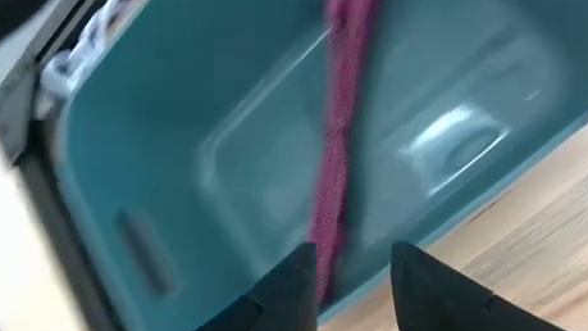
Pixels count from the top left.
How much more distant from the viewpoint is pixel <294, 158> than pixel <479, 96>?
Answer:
0.037 meters
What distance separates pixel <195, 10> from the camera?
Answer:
0.207 meters
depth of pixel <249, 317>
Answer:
0.065 meters
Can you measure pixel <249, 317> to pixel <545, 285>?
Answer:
0.154 meters
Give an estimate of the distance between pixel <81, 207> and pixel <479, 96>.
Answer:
0.185 meters
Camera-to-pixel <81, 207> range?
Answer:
0.186 meters
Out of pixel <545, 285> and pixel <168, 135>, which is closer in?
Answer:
pixel <545, 285>
